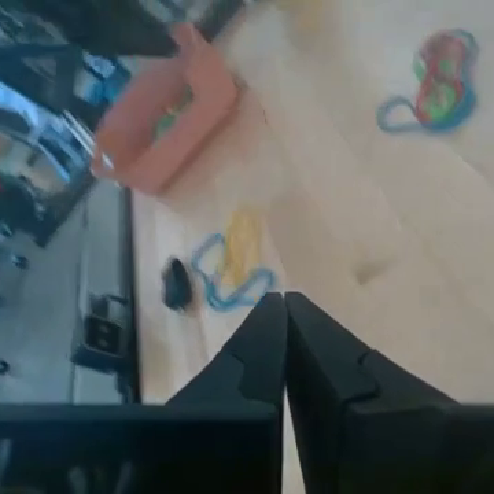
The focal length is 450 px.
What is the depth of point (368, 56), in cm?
38.1
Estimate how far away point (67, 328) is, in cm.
288.0
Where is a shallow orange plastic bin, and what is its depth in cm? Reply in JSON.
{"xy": [143, 165], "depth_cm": 53.5}
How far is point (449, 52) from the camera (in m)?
0.312
